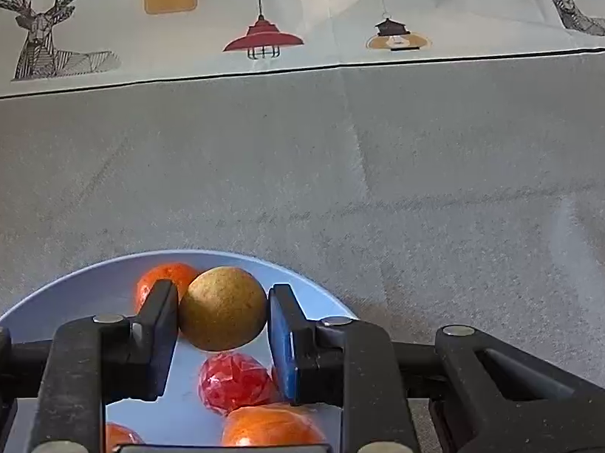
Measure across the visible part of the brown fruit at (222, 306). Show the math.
Physical span ≈ 2.1 cm
Edges: (222, 267), (222, 350)
Span in the image = 350 - 267 = 83 px
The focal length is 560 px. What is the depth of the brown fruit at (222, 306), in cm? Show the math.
Depth = focal length * physical span / span in the image = 560 * 2.1 / 83 = 14.2 cm
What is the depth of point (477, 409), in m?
0.064
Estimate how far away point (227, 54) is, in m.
0.559
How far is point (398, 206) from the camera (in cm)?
33.9
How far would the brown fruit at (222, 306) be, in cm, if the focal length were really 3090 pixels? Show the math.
Depth = focal length * physical span / span in the image = 3090 * 2.1 / 83 = 78.2 cm
